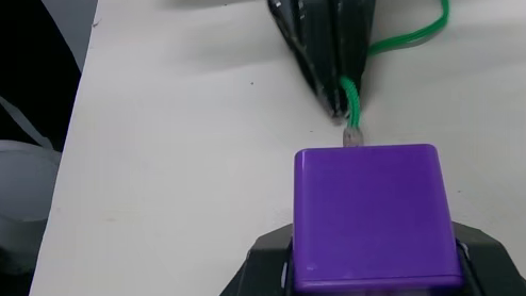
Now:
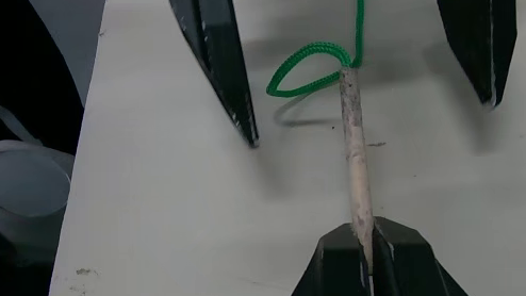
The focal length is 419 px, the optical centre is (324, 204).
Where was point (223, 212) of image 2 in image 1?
[229, 233]
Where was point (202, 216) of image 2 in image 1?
[205, 237]
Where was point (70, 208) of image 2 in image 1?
[51, 224]
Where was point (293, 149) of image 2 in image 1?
hidden
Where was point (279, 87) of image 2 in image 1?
moved
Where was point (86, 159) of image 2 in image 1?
[72, 166]
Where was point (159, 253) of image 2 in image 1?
[152, 283]
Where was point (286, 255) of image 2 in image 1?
hidden
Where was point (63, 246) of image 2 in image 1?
[39, 271]
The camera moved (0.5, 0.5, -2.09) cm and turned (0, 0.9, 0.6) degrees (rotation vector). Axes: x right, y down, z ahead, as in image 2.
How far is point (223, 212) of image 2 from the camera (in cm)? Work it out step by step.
In image 1: (229, 233)
Lens distortion: small
With the camera's turn undone = (229, 233) rotated by (0, -0.9, -0.6) degrees = (222, 234)
Parallax in y = 234 - 212 = 22 px
Pixels from centre = 234 - 204 = 30 px
Depth = (focal length · move down - pixels from centre · move ahead) / parallax = (419 · 0.5 - 30 · (-2.09)) / 22 = (209.5 - (-62.7)) / 22 = 272.2 / 22 = 12.4 cm
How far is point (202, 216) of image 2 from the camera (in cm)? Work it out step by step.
In image 1: (205, 237)
Lens distortion: small
With the camera's turn undone = (205, 237) rotated by (0, -0.9, -0.6) degrees = (198, 238)
Parallax in y = 238 - 216 = 22 px
Pixels from centre = 238 - 204 = 34 px
Depth = (focal length · move down - pixels from centre · move ahead) / parallax = (419 · 0.5 - 34 · (-2.09)) / 22 = (209.5 - (-71.06)) / 22 = 280.56 / 22 = 12.8 cm
